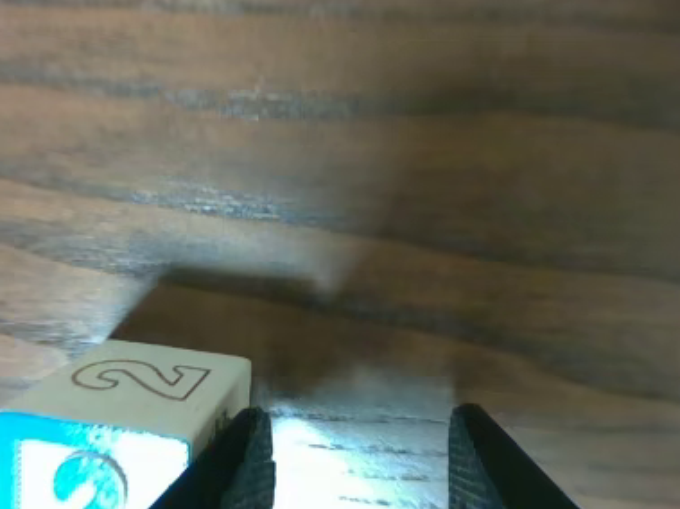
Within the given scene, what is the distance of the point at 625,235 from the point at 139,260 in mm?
85

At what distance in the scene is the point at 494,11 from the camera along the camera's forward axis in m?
0.092

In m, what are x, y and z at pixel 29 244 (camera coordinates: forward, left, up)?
(0.110, 0.058, 0.002)

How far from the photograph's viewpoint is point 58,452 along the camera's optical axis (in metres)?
0.082

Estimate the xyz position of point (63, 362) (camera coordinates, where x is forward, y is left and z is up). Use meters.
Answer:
(0.113, 0.053, -0.021)

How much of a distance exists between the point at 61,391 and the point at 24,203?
3.9cm

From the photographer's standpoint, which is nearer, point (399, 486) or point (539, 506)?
point (539, 506)

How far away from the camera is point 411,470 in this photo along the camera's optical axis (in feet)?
0.354

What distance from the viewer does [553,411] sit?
10.3cm

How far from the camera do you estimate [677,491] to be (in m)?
0.103

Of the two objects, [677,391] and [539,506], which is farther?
[677,391]

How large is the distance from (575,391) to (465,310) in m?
0.024

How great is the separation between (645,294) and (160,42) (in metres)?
0.093

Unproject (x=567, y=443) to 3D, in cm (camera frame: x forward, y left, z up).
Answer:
(10.3, -4.1, -3.4)

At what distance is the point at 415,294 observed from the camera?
0.335 ft

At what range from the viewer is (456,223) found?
0.099 metres

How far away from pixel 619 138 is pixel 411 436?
6.3 cm

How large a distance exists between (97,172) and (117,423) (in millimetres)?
46

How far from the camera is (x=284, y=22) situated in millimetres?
97

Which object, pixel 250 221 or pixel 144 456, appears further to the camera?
pixel 250 221

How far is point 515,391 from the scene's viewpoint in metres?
0.103
